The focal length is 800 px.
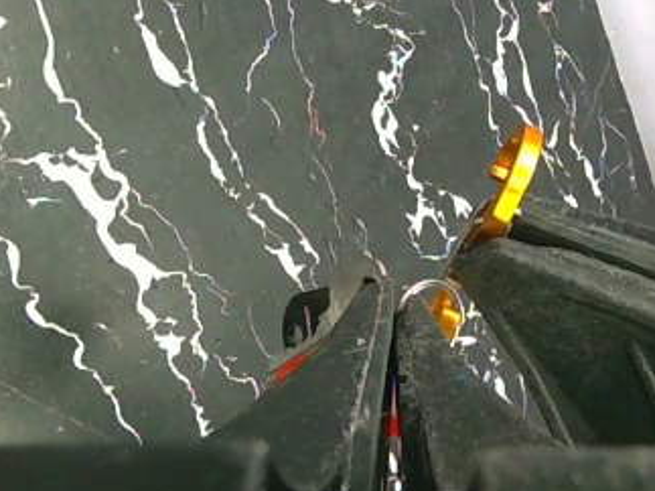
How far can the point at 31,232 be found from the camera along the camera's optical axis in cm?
27.8

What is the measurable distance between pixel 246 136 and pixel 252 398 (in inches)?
4.27

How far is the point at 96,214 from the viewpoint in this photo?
29.3 centimetres

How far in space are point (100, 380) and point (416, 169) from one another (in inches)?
7.55

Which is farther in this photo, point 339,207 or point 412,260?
point 412,260

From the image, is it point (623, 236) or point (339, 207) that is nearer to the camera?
point (623, 236)

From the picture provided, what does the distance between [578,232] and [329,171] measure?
224 millimetres

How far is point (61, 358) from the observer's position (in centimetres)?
28.4

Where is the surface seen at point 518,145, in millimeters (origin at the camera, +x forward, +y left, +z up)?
(146, -36, 19)

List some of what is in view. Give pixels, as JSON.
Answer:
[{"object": "red-headed key", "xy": [394, 416]}, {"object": "keyring", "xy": [514, 173]}]

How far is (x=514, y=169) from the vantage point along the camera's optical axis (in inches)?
5.66

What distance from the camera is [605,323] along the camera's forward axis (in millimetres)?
146

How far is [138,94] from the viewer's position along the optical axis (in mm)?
304

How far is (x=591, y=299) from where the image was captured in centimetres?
14.3

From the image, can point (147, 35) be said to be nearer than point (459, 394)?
No

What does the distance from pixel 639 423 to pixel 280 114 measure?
23.1 cm

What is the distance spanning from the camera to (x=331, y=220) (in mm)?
369

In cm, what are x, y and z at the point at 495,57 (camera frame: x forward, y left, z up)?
(45.8, -9.9, 11.1)
